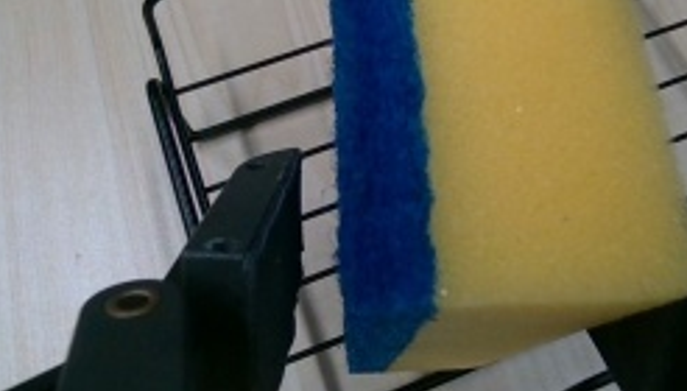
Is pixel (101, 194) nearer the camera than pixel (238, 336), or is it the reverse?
Pixel (238, 336)
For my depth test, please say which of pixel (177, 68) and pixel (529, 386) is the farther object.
Pixel (177, 68)
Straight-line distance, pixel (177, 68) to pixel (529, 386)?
Approximately 16.9 centimetres
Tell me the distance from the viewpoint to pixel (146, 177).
Approximately 22.0 centimetres
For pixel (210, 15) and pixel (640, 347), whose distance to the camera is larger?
Pixel (210, 15)
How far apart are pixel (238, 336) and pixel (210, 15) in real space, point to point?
Approximately 19.5 centimetres
